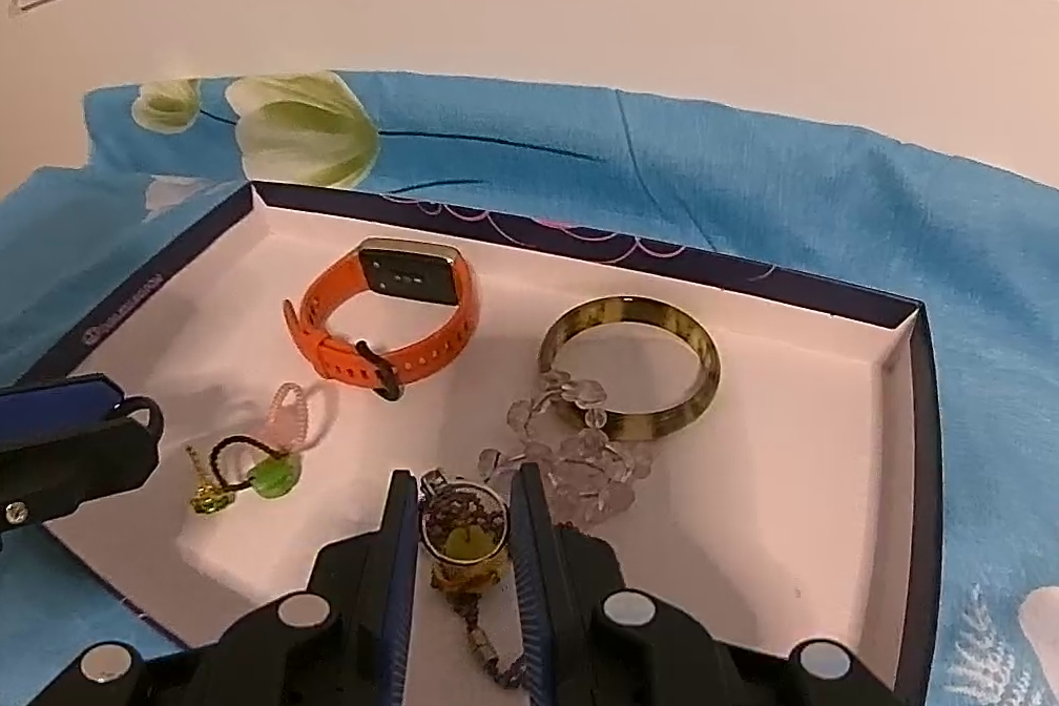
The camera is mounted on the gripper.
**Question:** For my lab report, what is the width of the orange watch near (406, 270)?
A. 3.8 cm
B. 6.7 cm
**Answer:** B.

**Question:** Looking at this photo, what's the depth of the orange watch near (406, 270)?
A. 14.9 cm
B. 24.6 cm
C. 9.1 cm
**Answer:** B.

